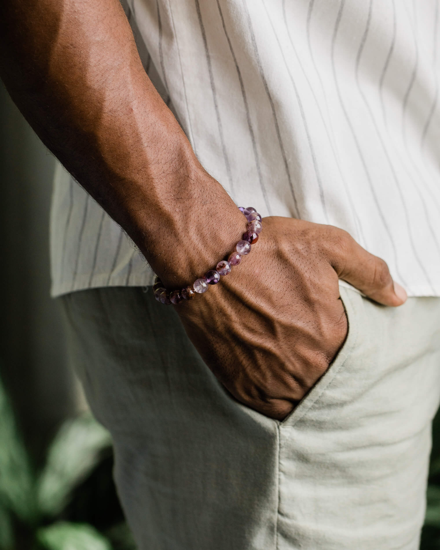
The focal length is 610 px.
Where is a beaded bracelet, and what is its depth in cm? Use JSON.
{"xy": [220, 266], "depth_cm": 34.0}
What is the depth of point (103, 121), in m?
0.315
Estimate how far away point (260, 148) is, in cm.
38.6
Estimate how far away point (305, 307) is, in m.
0.354
